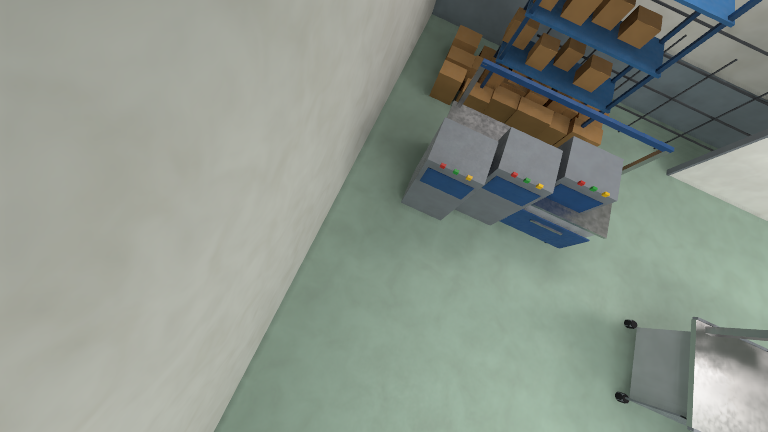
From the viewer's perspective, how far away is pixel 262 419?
3.122 metres

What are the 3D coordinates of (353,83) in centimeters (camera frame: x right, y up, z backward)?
(-24.9, 108.0, -236.1)

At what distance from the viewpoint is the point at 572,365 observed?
12.426 feet

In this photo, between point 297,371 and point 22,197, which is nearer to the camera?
point 22,197

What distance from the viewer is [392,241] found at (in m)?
3.904

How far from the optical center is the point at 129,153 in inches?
28.52

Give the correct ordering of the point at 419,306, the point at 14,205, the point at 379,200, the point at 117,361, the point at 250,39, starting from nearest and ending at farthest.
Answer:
the point at 14,205 < the point at 250,39 < the point at 117,361 < the point at 419,306 < the point at 379,200

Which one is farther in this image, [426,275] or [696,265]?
[696,265]

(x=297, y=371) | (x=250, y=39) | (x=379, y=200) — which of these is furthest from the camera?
(x=379, y=200)

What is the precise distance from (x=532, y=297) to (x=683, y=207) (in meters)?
3.309

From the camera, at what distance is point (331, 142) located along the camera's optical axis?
2504 millimetres

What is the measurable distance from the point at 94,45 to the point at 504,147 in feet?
10.194

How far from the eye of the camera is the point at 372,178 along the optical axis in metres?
4.125

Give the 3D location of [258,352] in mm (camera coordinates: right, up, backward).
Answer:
(-1429, -1554, -3297)

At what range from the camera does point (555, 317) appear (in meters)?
3.940

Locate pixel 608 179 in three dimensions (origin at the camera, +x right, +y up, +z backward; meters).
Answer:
(2.414, 0.392, -3.114)

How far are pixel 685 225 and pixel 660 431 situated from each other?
10.198 ft

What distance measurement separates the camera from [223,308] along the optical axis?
1783 millimetres

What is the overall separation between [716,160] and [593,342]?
3411mm

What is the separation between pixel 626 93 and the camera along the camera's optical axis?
3628 millimetres

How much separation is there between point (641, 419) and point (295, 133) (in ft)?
17.466

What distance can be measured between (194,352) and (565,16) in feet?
15.107

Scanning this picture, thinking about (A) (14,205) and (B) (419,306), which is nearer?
(A) (14,205)
